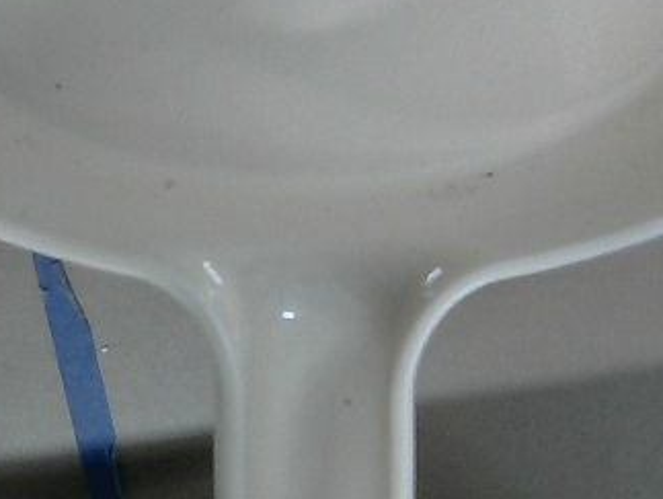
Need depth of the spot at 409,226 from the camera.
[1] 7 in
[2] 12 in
[1] 7 in
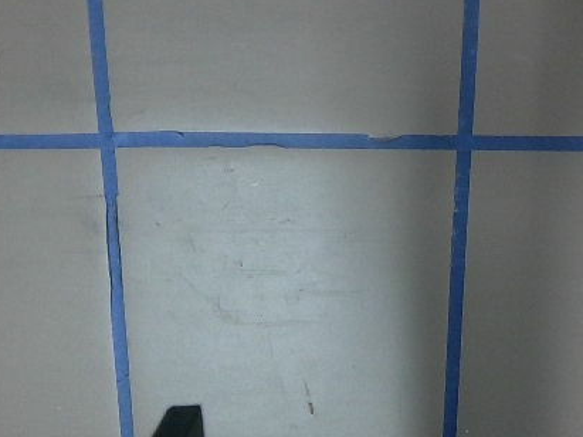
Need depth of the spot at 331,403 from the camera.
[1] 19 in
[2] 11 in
[1] 19 in
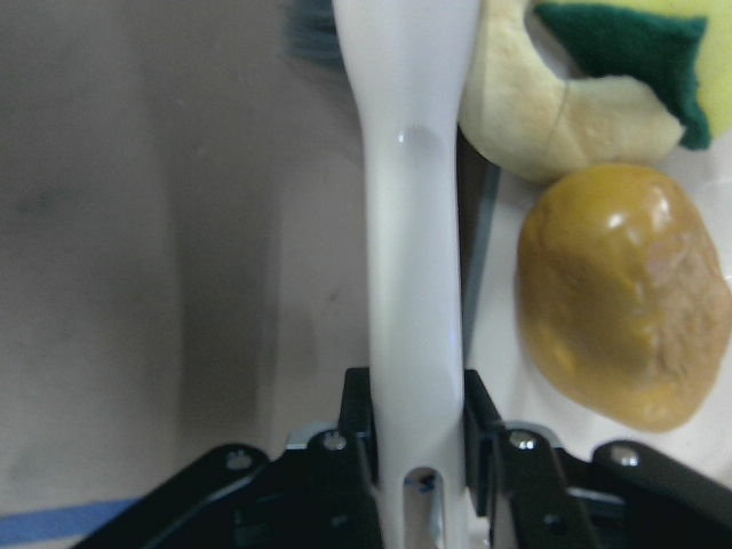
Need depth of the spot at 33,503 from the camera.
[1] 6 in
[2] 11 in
[1] 6 in
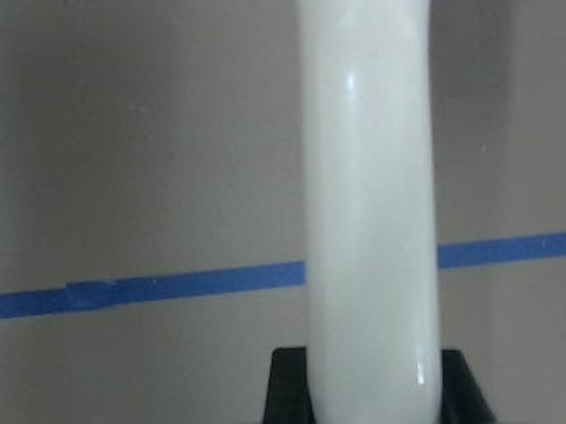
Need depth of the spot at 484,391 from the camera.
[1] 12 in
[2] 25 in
[1] 12 in
